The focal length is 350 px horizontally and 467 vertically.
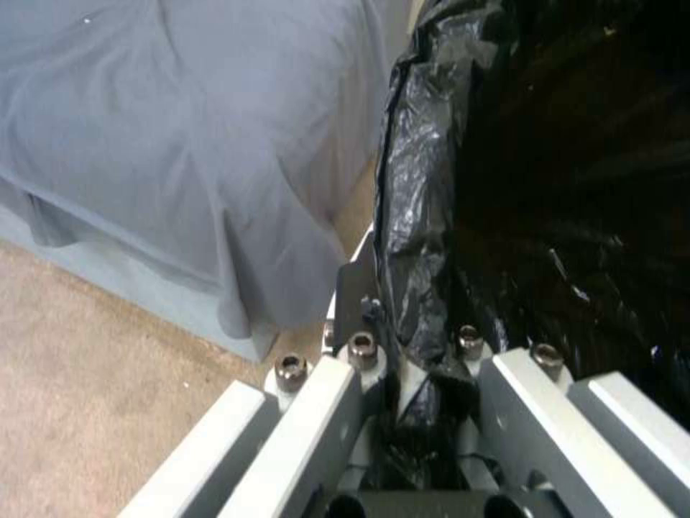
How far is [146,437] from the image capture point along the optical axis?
1.533 ft

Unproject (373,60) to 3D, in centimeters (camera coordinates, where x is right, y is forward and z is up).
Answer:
(3.7, 47.0, 20.5)

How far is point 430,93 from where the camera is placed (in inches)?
4.24

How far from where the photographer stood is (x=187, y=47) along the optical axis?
367 mm

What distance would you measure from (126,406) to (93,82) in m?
0.328

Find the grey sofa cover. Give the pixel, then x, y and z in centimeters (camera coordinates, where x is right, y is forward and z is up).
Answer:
(180, 144), at (-13.9, 29.3, 7.5)

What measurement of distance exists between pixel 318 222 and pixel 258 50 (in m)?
0.150

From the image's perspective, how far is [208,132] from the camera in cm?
29.8

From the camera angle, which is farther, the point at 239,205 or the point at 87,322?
the point at 87,322

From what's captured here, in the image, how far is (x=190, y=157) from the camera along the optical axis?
29.1 centimetres

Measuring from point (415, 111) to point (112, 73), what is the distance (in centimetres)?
35.6

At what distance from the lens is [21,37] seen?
382 mm

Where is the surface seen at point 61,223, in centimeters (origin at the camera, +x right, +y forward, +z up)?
(-29.7, 36.1, 3.2)

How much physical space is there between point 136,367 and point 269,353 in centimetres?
19.8

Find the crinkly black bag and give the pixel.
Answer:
(425,237)

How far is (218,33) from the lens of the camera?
0.379 m

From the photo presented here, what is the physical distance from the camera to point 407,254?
0.102 meters

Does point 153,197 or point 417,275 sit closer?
point 417,275

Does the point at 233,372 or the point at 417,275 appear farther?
the point at 233,372
